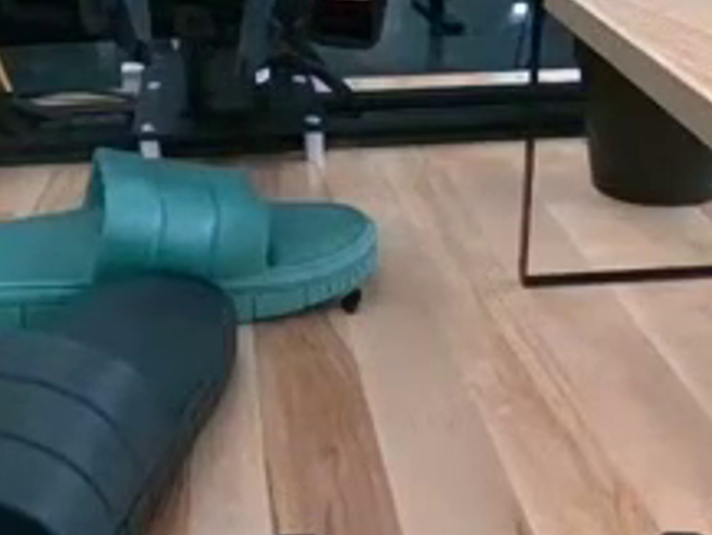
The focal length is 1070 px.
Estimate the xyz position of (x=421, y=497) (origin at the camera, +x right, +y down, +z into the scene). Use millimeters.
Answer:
(24, 82, 371)

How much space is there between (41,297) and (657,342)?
27.6 centimetres

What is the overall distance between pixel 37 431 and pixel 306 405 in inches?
5.28

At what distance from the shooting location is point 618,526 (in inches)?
13.96

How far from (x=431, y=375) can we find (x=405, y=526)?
0.342ft

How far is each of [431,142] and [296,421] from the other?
1.215 feet

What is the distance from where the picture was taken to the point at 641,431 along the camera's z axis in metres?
0.41

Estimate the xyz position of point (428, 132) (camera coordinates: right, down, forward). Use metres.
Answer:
(0.051, -0.090, 0.752)

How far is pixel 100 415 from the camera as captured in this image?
0.33 meters

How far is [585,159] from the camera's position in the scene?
2.334ft

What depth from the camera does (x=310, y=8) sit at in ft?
1.76

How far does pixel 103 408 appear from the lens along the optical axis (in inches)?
13.16

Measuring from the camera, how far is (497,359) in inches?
18.33

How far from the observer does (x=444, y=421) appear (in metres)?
0.42

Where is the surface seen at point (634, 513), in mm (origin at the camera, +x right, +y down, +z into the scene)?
(97, 86, 360)

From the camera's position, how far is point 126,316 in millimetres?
430

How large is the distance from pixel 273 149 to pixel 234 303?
0.864 feet
